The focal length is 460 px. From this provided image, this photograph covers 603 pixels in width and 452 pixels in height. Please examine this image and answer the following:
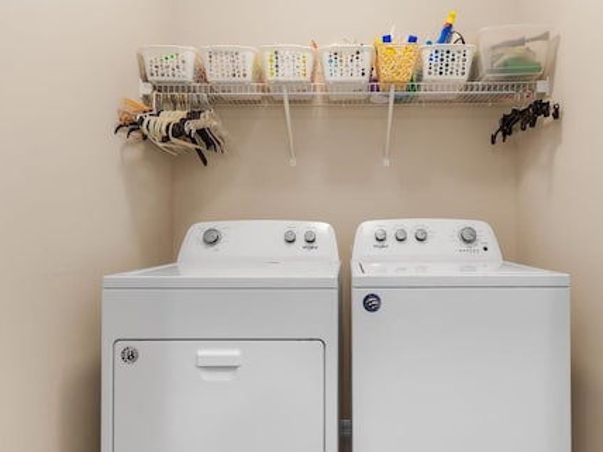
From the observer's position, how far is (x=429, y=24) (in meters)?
2.15

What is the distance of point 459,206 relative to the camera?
211 centimetres

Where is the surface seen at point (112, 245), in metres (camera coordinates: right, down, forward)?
(-0.68, 0.07, 1.75)

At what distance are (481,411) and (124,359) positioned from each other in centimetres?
102

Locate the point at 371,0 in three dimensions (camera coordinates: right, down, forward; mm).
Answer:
(337, -1064, 2168)

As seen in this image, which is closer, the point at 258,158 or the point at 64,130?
the point at 64,130

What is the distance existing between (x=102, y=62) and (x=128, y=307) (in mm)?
898

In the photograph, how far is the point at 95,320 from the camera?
1.65 meters

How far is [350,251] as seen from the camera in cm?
216

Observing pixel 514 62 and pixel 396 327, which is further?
pixel 514 62

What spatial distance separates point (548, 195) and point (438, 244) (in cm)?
48

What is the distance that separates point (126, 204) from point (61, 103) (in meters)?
0.47

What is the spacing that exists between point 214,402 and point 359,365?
423mm

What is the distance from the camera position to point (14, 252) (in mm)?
1287

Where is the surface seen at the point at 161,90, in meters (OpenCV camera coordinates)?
(-0.57, -0.56, 1.98)

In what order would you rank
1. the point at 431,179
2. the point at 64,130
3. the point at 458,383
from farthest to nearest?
the point at 431,179 → the point at 64,130 → the point at 458,383

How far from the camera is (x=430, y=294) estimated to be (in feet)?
4.17

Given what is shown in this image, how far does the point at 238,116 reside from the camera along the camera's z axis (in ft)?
7.31

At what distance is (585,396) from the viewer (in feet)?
4.76

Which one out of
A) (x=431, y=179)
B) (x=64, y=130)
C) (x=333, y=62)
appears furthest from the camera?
(x=431, y=179)

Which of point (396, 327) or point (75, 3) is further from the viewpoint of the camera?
point (75, 3)

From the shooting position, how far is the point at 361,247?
185 cm

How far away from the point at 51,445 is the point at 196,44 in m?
1.76
